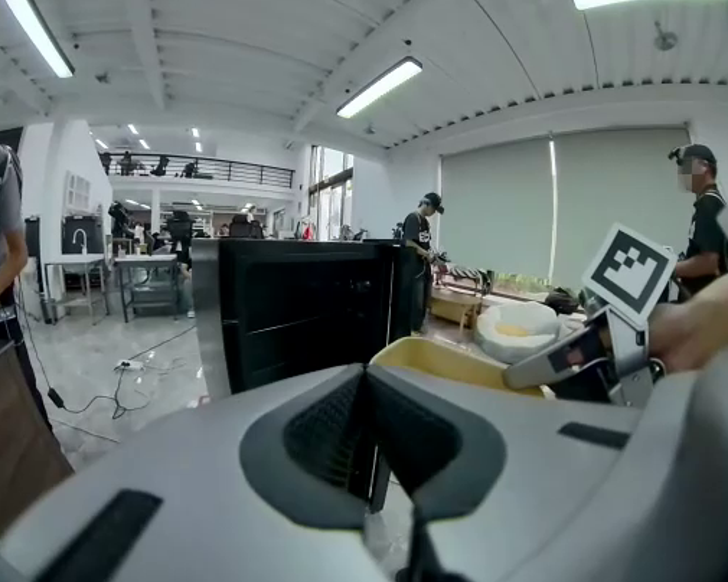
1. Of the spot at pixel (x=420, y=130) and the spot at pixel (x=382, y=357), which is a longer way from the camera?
The spot at pixel (x=420, y=130)
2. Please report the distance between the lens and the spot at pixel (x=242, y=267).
0.27 meters
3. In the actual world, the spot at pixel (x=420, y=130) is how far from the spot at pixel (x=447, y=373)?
3.90 meters
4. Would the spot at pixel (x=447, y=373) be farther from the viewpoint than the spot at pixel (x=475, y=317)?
Nope
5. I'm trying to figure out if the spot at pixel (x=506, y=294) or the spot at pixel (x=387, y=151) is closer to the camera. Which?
The spot at pixel (x=506, y=294)
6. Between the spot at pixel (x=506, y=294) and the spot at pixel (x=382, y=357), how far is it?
3.36 meters
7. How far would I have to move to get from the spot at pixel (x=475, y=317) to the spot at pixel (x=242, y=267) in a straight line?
2.76 meters
